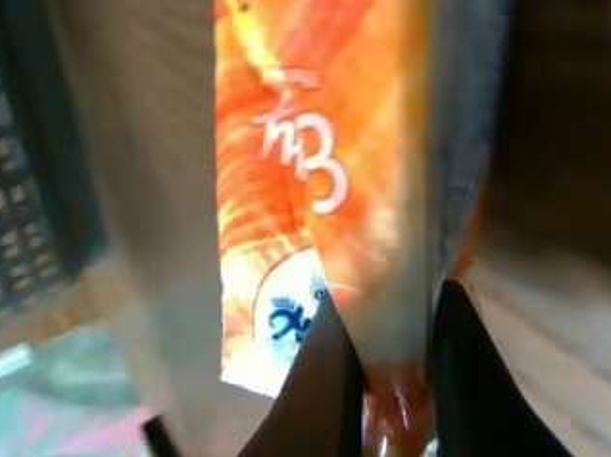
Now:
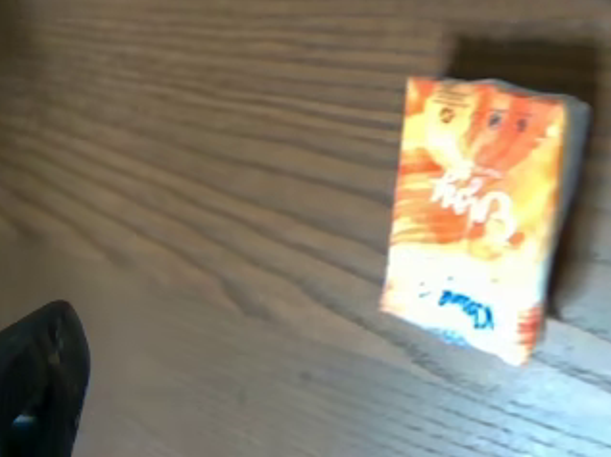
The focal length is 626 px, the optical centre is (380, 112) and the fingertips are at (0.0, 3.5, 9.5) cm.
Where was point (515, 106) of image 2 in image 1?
out of view
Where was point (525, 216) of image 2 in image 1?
[364, 153]
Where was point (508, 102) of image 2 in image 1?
out of view
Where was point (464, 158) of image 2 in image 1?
[279, 67]
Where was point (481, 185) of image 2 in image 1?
[293, 107]
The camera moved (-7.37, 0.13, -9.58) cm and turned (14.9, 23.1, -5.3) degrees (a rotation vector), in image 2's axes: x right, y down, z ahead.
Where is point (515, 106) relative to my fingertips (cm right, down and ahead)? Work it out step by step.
Match in image 1: out of view, so can't triangulate
Depth by eye ≈ 16.9 cm
Right of the camera = (x − centre x) × depth / focal length = (515 − 380) × 16.9 / 626 = 3.6 cm
Down from the camera = (y − centre y) × depth / focal length = (106 − 112) × 16.9 / 626 = -0.2 cm
Offset = (right, down, depth) − fingertips = (3.6, -0.2, 16.9) − (0.0, 3.5, 9.5) = (3.6, -3.7, 7.4) cm
Between the fingers? no
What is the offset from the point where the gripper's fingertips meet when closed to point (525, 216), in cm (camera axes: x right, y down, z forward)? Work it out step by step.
Match in image 1: (364, 153)
Lens distortion: small
With the camera's turn undone = (364, 153) rotated by (-14.9, -23.1, 5.3) degrees = (71, 324)
Disparity in x = 71 − 525 = -454 px
Pixels from centre = 71 − 380 = -309 px
Depth = (focal length × move right − pixels from centre × move ahead) / disparity = (626 × (-7.37) − (-309) × (-9.58)) / (-454) = (-4613.62 − 2960.22) / (-454) = -7573.84 / (-454) = 16.7 cm
Right of the camera = (x − centre x) × depth / focal length = (525 − 380) × 16.7 / 626 = 3.9 cm
Down from the camera = (y − centre y) × depth / focal length = (216 − 112) × 16.7 / 626 = 2.8 cm
Offset = (right, down, depth) − fingertips = (3.9, 2.8, 16.7) − (0.0, 3.5, 9.5) = (3.9, -0.7, 7.2) cm
Between the fingers? no
